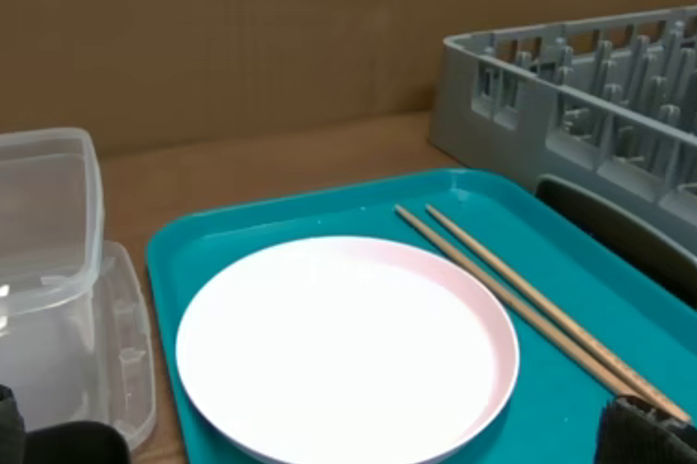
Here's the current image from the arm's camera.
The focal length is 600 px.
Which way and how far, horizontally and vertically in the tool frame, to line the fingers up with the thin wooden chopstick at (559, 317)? 0.151 meters right, then 0.149 meters down
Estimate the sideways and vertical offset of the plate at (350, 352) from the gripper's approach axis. 0.022 meters right, then 0.154 meters down
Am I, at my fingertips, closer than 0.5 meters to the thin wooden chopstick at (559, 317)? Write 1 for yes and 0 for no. 1
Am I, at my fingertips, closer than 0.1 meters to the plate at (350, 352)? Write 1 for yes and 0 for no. 0
